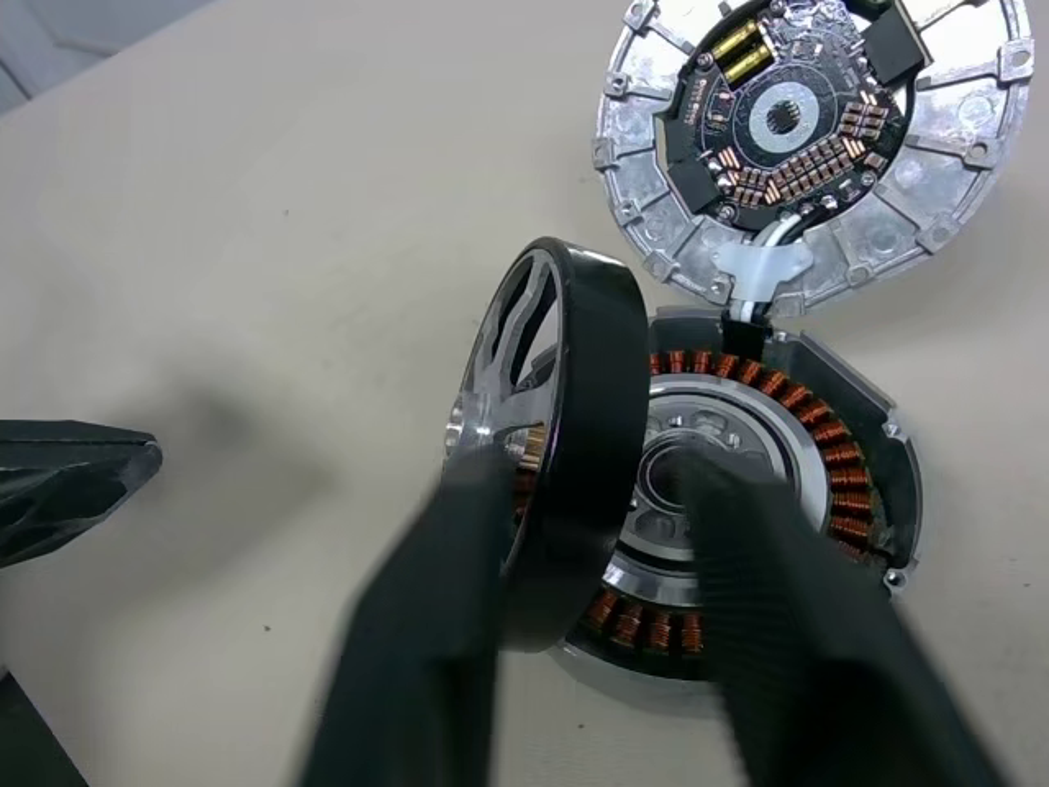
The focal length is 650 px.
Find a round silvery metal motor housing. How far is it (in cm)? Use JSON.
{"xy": [849, 127], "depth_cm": 14.5}
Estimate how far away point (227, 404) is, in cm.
22.0
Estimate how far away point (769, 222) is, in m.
0.158
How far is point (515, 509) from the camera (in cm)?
8.5
